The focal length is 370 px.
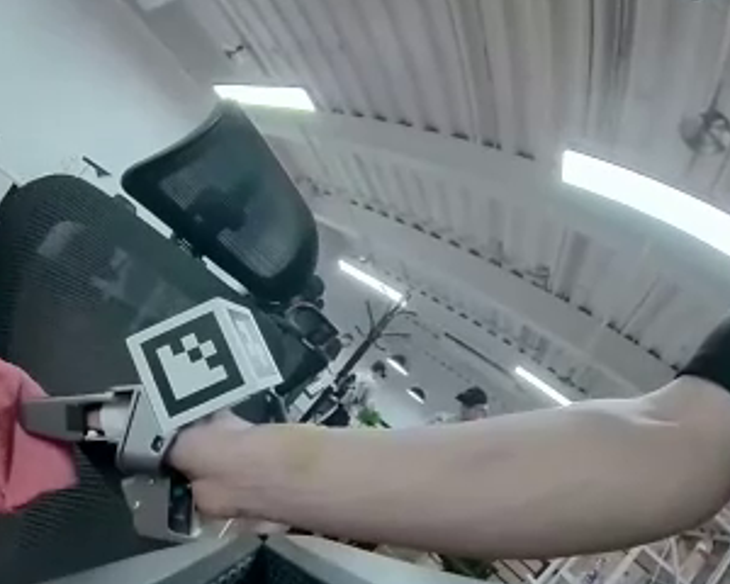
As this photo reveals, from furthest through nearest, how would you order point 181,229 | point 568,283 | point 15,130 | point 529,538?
point 568,283
point 15,130
point 181,229
point 529,538

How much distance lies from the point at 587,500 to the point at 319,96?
3.802 meters

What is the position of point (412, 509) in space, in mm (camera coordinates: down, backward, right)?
(114, -180, 31)

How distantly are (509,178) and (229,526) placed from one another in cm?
282.9

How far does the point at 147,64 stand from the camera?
2988 mm

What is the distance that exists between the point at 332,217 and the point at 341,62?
2.305 m

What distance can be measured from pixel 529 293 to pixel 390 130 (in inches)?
80.94

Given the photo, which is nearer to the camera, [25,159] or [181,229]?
[181,229]

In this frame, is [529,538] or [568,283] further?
[568,283]

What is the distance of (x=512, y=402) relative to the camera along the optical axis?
14.937 feet

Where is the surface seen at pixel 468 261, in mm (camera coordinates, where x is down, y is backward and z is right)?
(-335, -4147, 1112)

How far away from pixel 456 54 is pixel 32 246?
2.612 m

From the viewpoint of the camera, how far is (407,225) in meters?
4.536

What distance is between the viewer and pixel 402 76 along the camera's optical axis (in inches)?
104.77

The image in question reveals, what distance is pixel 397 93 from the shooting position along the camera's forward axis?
2.848m

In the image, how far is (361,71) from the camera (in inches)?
111.79

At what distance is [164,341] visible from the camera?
0.192m

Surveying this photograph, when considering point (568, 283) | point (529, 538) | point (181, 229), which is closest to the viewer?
point (529, 538)

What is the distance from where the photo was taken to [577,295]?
3485mm

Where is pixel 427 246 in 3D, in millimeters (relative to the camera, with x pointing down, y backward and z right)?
(-511, -4368, 704)

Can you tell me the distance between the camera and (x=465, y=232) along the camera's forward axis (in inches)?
155.57

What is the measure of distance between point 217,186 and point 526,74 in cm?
229.9

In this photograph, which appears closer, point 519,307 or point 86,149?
point 86,149
